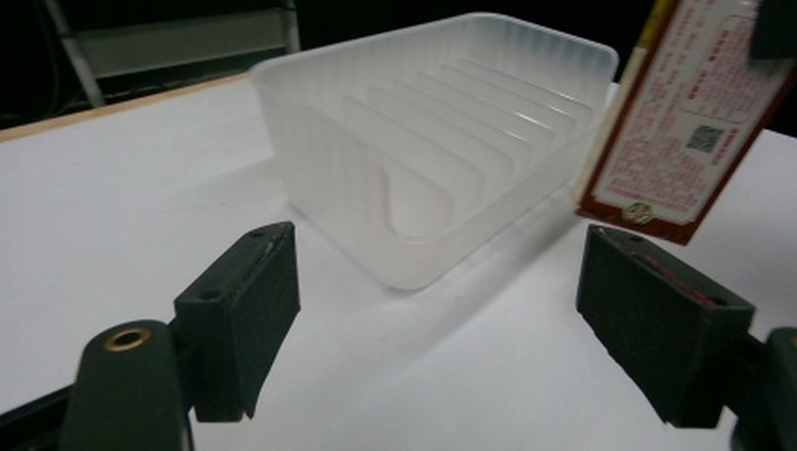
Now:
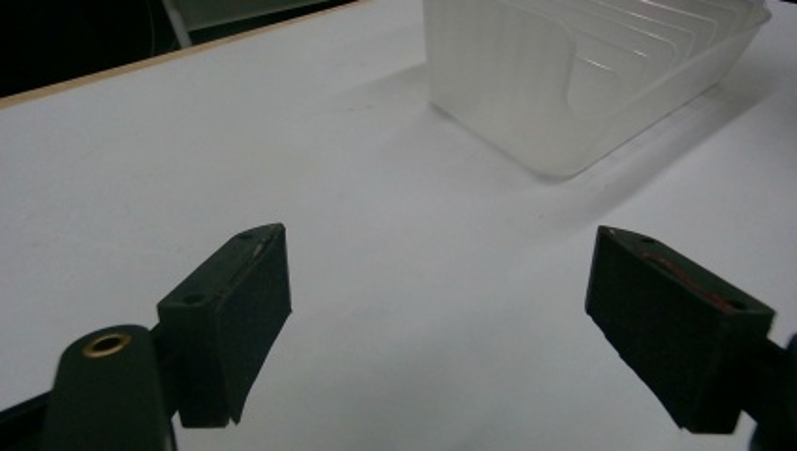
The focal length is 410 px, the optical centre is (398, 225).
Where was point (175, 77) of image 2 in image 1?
[1, 166]
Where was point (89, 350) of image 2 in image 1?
on the gripper
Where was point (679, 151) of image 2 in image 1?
[536, 250]
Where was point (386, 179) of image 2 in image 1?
hidden
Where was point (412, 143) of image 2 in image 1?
hidden
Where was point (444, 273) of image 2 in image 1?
[261, 425]
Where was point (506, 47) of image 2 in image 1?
[335, 164]
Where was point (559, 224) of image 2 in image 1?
[402, 349]
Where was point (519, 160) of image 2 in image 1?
[371, 269]
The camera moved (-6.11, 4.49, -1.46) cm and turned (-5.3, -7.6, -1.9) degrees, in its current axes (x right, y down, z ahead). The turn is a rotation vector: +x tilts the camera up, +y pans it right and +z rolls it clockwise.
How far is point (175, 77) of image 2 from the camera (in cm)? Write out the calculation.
Same point in image 1: (1, 166)
Lens distortion: small
Corrected for the turn = (1, 166) rotated by (5.3, 7.6, 1.9) degrees = (92, 124)
Disparity in x = 92 - 175 = -83 px
Pixels from centre = 92 - 398 = -306 px
Depth = (focal length * move right - pixels from centre * move ahead) / disparity = (410 * (-6.11) - (-306) * (-1.46)) / (-83) = (-2505.1 - 446.76) / (-83) = -2951.86 / (-83) = 35.6 cm
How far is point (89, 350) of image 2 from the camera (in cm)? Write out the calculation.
Same point in image 1: it moves with the camera, so can't triangulate
Depth by eye: about 6.1 cm
